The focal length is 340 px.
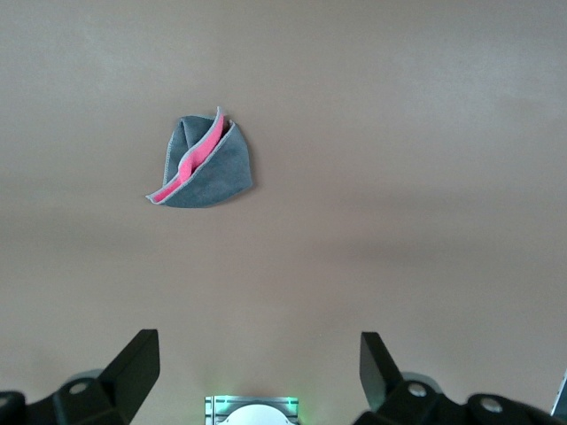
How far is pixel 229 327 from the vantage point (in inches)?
26.25

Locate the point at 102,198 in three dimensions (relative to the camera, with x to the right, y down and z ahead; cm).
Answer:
(-31.3, -2.6, 58.3)

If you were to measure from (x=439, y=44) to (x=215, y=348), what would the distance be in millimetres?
673

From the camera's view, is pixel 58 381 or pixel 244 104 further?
pixel 58 381

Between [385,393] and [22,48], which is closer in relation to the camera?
[385,393]

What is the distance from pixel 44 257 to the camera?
23.88 inches

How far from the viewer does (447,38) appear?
0.534 m

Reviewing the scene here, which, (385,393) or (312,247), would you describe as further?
(312,247)

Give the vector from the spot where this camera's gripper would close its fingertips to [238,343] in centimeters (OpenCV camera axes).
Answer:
(-8.2, 19.9, 51.5)

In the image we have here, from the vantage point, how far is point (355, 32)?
20.69 inches

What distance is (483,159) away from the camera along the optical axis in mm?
595

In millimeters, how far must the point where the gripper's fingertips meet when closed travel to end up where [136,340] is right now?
57

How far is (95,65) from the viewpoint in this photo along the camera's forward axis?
20.52 inches

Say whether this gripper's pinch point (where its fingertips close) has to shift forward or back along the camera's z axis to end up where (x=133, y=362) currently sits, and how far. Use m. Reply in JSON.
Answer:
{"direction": "back", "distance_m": 0.040}

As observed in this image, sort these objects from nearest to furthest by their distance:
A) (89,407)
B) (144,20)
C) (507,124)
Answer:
(89,407) → (144,20) → (507,124)

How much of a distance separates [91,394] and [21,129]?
1.971 feet

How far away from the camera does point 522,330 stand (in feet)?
2.309

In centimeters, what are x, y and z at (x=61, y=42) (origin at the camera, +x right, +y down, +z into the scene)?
(-33.7, -25.7, 51.0)

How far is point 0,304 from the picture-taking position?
0.629m

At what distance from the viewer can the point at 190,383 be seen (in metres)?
0.702

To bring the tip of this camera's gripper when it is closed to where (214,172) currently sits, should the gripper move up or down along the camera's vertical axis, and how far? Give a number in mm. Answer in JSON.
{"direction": "up", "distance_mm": 126}

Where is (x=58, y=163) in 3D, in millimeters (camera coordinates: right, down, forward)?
(-376, -84, 561)

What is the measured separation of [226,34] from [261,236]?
13.07 inches

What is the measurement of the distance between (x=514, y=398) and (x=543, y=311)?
22.3 cm

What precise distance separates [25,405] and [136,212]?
0.524m

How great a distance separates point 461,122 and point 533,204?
0.217 metres

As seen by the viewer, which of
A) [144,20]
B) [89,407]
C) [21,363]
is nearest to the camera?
[89,407]
